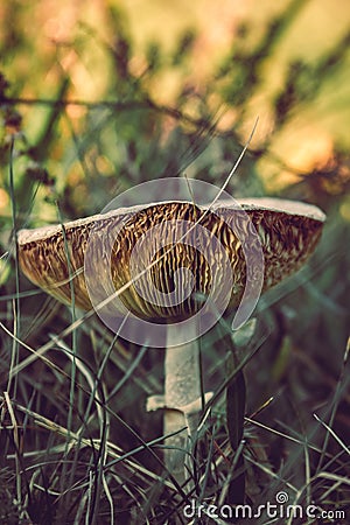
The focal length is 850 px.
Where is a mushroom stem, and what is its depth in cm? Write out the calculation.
Location: (180, 397)
Edge pixels: (176, 478), (193, 323)
Size in pixels = √((193 - 176)² + (478 - 323)²) = 156 px
Physical size ≈ 6.6 cm
Depth = focal length · physical size / size in pixels = 850 · 6.6 / 156 = 36.0 cm
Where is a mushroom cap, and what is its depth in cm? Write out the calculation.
Location: (172, 254)
Edge pixels: (22, 266), (319, 236)
Size in pixels = √((319 - 22)² + (266 - 236)²) = 299 px
Physical size ≈ 10.8 cm
Depth = focal length · physical size / size in pixels = 850 · 10.8 / 299 = 30.7 cm
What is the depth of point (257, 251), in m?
0.306
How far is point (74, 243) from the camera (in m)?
0.305
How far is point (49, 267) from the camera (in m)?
0.323
